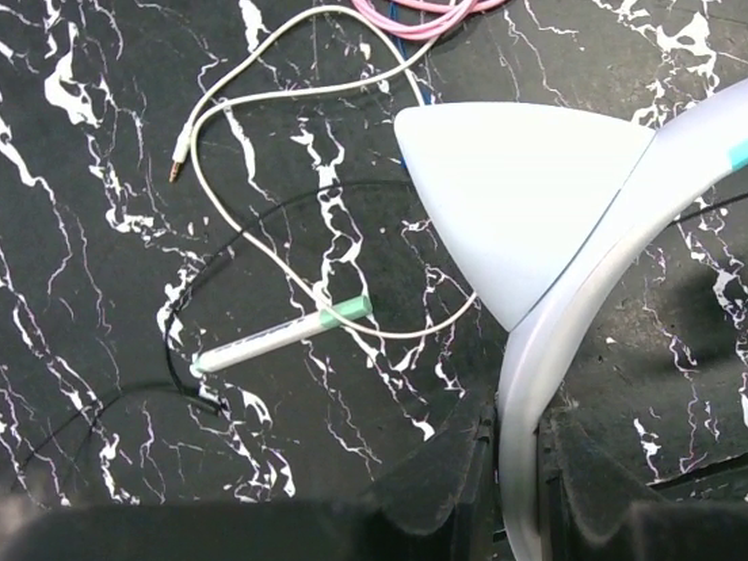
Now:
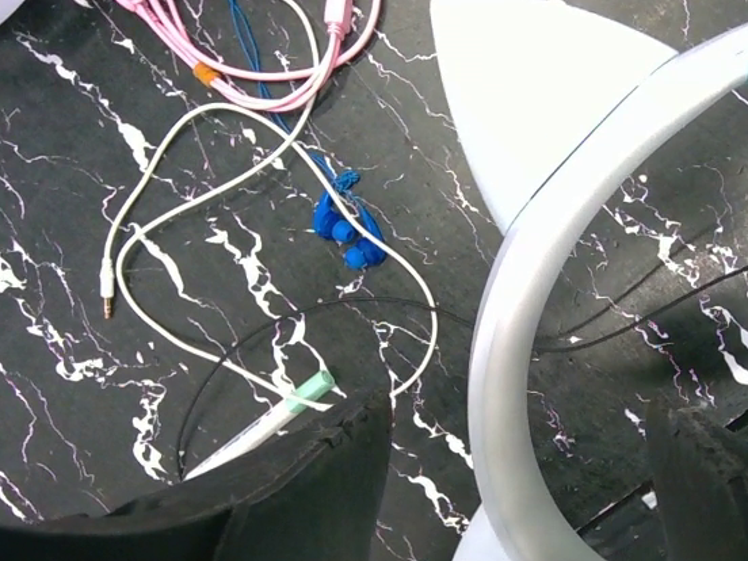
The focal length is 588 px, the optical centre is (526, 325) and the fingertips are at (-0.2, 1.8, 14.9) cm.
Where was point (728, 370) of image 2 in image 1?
[740, 412]
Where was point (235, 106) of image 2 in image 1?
[361, 16]
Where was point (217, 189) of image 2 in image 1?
[315, 88]
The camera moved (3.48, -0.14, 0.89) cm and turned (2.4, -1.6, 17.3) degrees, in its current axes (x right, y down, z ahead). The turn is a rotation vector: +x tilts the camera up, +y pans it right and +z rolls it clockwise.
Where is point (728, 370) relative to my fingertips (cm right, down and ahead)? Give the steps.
Match in image 1: (740, 412)
Lens distortion: small
With the camera's turn undone = (740, 412) rotated by (-2.4, 1.6, -17.3) degrees = (780, 367)
Shift in x = 780 - 728 = 52 px
Pixels from centre = 780 - 526 = 254 px
Depth = (focal length * move right - pixels from centre * move ahead) / shift = (588 * 3.48 - 254 * 0.89) / 52 = (2046.24 - 226.06) / 52 = 1820.18 / 52 = 35.0 cm
Right of the camera = (x - centre x) * depth / focal length = (728 - 526) * 35.0 / 588 = 12.0 cm
Down from the camera = (y - centre y) * depth / focal length = (370 - 325) * 35.0 / 588 = 2.7 cm
From the fingertips = (right, down, depth) - fingertips = (12.0, 2.7, 35.0) - (-0.2, 1.8, 14.9) = (12.2, 0.9, 20.1) cm
Is that point where the fingertips would close? no
